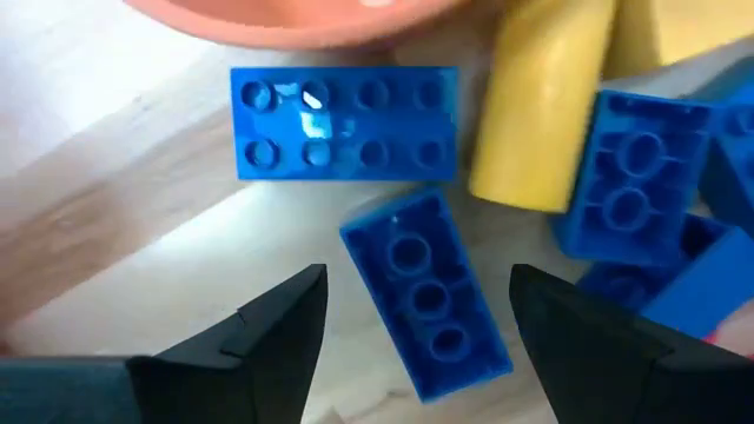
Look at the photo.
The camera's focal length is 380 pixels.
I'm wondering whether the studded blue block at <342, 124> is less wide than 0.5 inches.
No
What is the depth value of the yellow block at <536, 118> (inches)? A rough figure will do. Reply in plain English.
Roughly 4 inches from the viewpoint.
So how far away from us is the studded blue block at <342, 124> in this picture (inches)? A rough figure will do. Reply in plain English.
4 inches, roughly.
